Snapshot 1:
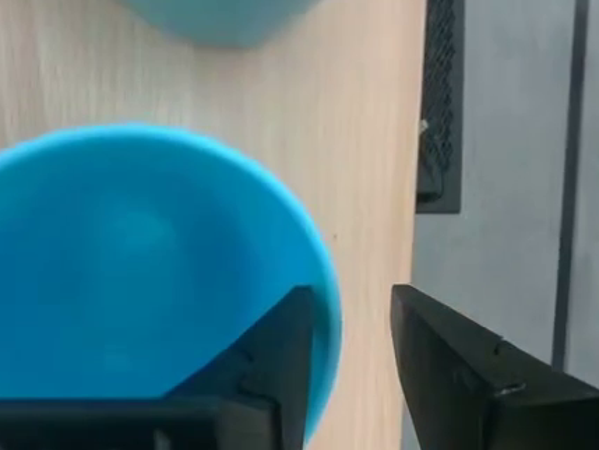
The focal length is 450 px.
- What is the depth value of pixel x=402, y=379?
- Its depth is about 9.6 centimeters.
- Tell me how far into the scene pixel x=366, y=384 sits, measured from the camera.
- That's 21.3 centimeters.
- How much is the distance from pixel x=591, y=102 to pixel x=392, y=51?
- Just about 193.9 centimeters.
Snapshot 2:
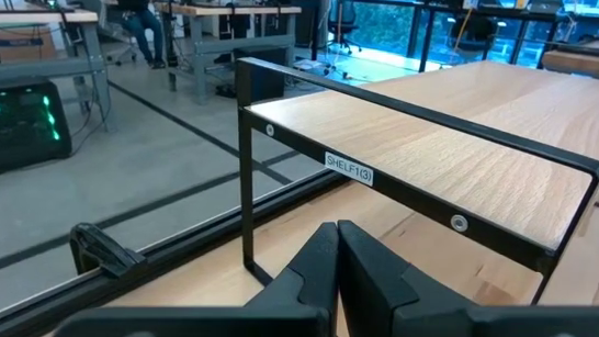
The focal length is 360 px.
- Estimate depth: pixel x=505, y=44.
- Looks like 403.4 centimeters.
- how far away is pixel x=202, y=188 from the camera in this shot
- Close to 208.2 centimeters.
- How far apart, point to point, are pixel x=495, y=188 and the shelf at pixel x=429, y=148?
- I'd say 4.6 centimeters.
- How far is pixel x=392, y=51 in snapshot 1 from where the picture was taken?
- That's 21.0 centimeters.
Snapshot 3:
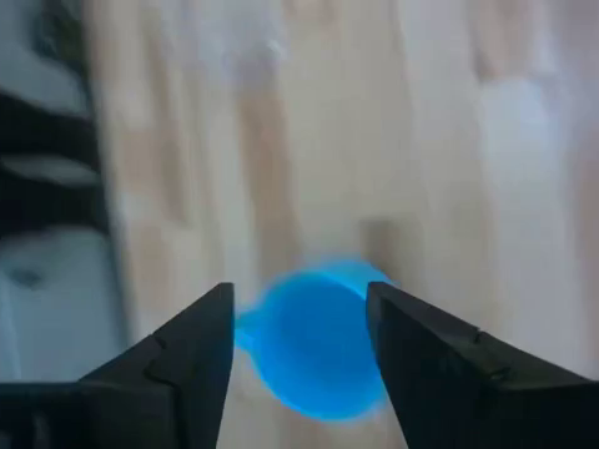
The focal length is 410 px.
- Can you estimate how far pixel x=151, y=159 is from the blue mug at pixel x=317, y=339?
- Approximately 22.7 centimeters.
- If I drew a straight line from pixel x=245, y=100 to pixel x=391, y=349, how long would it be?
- Straight line: 27.8 centimeters.
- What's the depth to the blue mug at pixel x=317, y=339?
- 24.5 centimeters.
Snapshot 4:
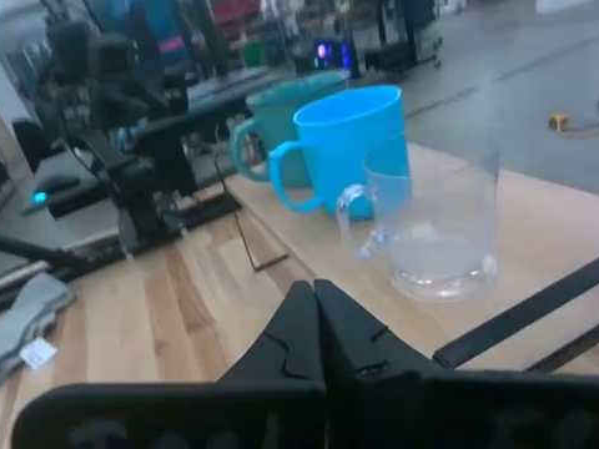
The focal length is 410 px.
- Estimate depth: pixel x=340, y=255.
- It's about 31.2 centimeters away.
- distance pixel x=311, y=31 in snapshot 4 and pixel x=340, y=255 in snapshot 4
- Close to 476.8 centimeters.
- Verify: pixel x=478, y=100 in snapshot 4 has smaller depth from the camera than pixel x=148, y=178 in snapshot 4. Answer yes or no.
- no
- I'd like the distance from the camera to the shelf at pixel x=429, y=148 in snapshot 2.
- Estimated at 20.0 centimeters.
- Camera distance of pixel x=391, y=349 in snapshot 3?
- 9.3 centimeters.
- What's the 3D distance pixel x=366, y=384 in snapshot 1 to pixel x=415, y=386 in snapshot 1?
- Close to 13.2 centimeters.
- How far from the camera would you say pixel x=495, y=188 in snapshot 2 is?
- Estimated at 16.2 centimeters.
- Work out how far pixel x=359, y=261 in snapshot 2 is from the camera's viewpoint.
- About 7.8 centimeters from the camera.
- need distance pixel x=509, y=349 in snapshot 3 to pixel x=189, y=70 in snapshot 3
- Approximately 33.8 centimeters.
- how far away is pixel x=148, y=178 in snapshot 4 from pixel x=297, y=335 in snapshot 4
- That's roughly 68.3 centimeters.
